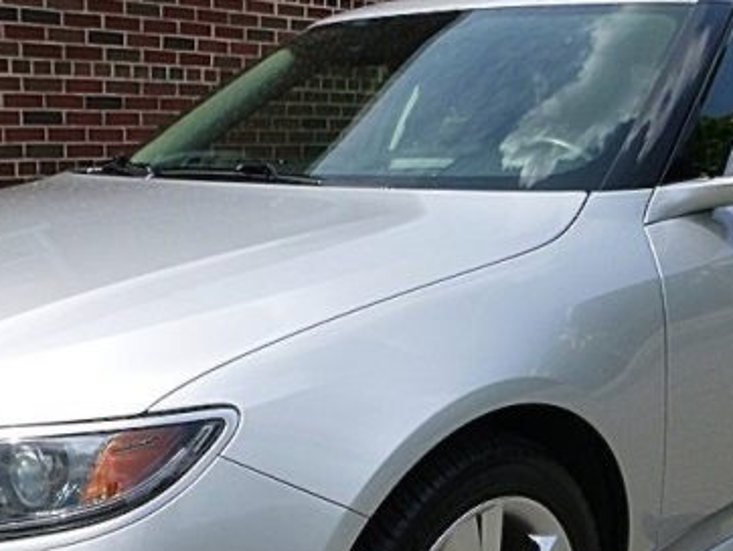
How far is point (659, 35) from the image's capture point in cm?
307

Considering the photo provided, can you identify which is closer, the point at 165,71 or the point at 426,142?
the point at 426,142

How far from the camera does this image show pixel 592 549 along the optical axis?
8.04ft

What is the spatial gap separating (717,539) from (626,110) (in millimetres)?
982

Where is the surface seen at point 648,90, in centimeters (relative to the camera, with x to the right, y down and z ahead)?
(62, -41, 291)

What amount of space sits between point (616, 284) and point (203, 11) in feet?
15.1

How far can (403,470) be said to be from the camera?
79.1 inches

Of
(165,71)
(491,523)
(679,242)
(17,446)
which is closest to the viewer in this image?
(17,446)

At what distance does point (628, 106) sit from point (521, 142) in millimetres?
248

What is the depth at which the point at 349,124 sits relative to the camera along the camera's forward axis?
3160 millimetres

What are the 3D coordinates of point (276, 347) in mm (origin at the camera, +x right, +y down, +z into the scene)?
(-138, 110, 1967)

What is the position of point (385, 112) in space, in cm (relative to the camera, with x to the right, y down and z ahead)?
(5, -39, 316)

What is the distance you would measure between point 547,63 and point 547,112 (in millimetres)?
195

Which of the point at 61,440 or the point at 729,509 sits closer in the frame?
the point at 61,440

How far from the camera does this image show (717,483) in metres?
2.79

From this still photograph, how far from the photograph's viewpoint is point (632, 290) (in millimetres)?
2523

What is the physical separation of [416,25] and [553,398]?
156 centimetres

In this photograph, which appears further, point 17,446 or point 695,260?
point 695,260

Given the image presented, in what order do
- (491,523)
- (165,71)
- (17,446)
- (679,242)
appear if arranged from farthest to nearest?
(165,71) → (679,242) → (491,523) → (17,446)

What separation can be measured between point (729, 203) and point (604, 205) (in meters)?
0.34

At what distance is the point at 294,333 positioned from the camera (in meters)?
2.01

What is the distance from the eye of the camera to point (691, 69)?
2.97 metres

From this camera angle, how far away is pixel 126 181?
10.8 ft
